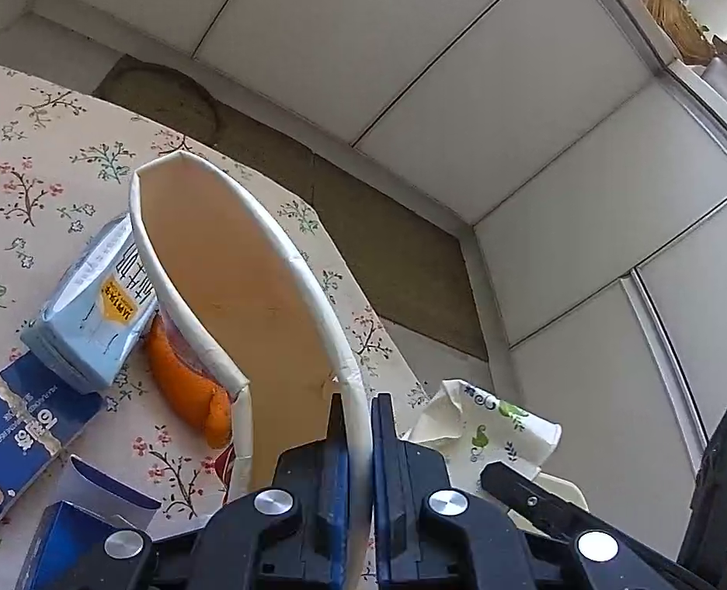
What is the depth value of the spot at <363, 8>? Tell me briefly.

Close to 77.3 centimetres.

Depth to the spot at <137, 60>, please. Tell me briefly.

82.4 centimetres, roughly.

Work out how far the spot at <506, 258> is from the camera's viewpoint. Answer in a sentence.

It's 109.2 centimetres away.

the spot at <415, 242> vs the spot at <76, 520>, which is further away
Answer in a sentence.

The more distant is the spot at <415, 242>.

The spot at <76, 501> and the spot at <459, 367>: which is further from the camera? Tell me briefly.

Probably the spot at <459, 367>.

